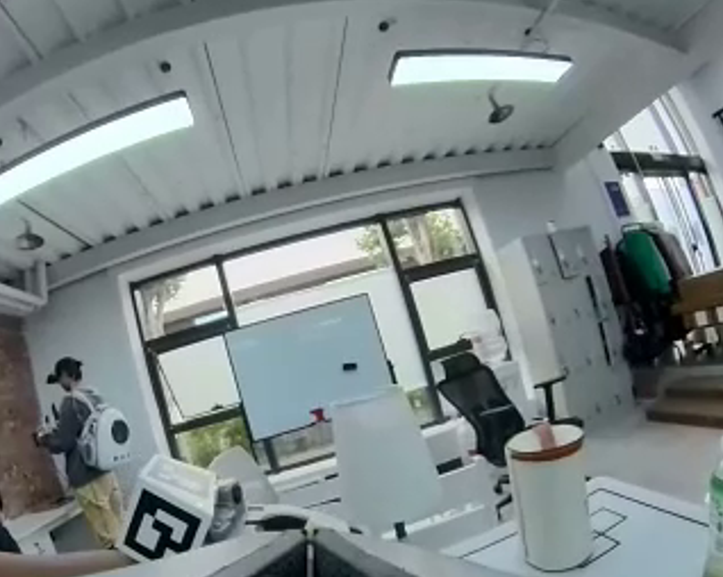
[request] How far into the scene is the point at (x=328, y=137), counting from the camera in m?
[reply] About 2.68 m.
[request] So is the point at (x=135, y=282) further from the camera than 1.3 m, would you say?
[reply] yes
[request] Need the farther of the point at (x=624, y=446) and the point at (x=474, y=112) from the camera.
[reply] The point at (x=474, y=112).
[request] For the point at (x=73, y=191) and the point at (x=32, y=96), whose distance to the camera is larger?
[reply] The point at (x=73, y=191) is farther.
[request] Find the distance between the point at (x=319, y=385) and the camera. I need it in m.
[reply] Maybe 2.55 m.
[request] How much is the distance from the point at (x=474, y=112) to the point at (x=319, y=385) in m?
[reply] Looks like 2.61 m.
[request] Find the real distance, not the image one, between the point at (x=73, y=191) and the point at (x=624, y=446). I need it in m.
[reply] ~4.52 m
